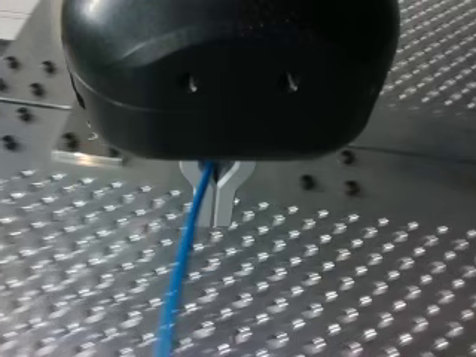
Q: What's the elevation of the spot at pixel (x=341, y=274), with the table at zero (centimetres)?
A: 0.0
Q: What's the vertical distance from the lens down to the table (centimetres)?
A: 23.4
